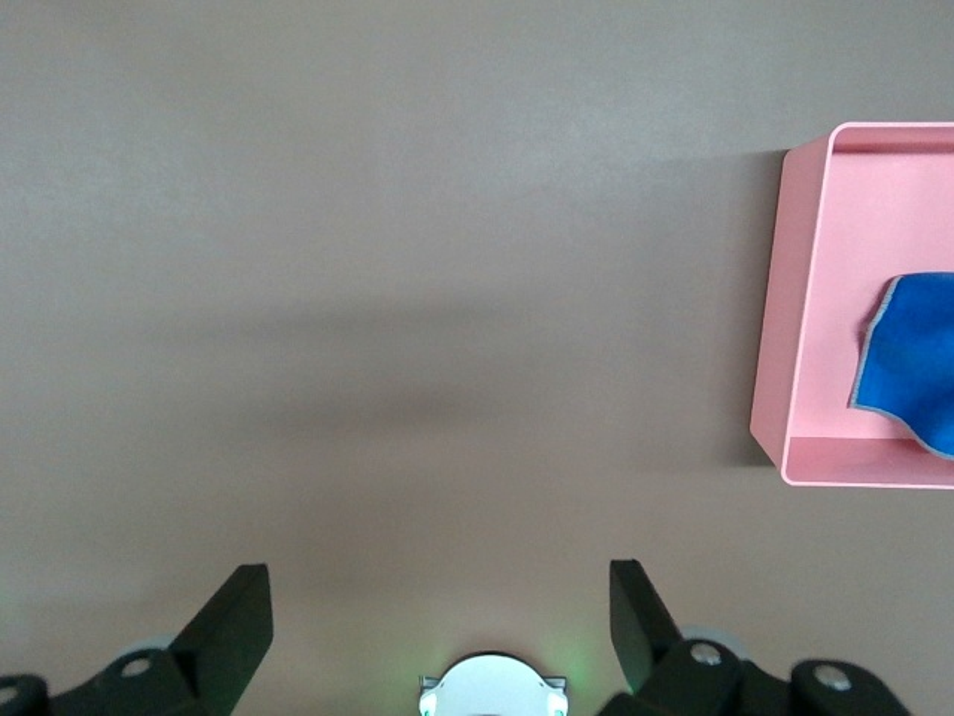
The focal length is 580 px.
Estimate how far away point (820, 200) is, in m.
0.481
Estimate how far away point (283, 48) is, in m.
0.564
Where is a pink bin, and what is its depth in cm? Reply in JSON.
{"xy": [866, 197], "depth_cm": 56.8}
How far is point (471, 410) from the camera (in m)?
0.648
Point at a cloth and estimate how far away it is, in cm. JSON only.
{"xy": [905, 372], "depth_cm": 57.4}
